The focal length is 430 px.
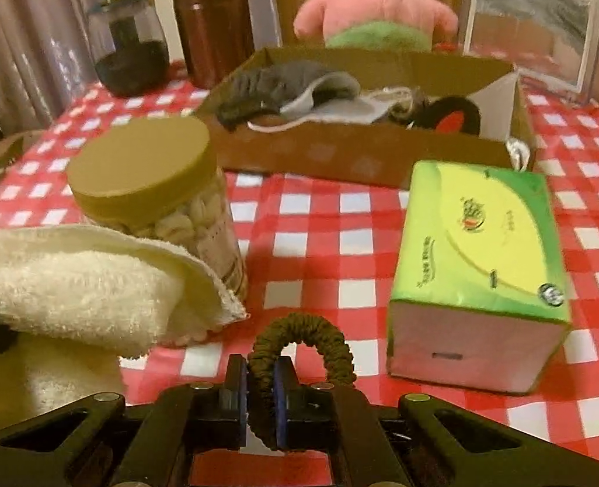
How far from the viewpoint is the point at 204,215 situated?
0.829 feet

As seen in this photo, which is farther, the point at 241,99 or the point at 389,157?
the point at 241,99

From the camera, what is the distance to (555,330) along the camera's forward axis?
191 mm

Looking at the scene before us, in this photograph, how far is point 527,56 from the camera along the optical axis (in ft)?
1.720

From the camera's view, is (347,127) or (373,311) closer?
(373,311)

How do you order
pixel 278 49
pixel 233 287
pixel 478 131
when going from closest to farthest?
pixel 233 287 < pixel 478 131 < pixel 278 49

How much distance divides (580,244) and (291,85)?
323 mm

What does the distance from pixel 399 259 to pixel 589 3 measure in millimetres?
517

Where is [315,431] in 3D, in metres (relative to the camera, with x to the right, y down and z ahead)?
(0.004, 0.041, 0.089)

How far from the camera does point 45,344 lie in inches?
5.47

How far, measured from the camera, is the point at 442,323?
0.214 m

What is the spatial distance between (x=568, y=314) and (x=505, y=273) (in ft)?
0.134

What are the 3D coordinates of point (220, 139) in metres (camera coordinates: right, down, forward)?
(-0.079, -0.106, 0.430)

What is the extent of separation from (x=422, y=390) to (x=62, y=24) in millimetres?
1923

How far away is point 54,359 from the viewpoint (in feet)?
0.459

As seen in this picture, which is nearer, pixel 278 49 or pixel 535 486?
pixel 535 486

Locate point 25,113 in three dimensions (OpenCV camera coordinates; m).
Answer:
(-1.365, -0.679, 1.824)

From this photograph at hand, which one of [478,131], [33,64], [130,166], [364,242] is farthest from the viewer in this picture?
[33,64]

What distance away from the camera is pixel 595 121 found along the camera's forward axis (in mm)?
473

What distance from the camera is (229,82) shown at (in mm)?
491

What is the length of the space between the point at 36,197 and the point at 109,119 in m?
0.191

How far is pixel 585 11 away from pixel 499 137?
307mm

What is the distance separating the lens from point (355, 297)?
316 mm
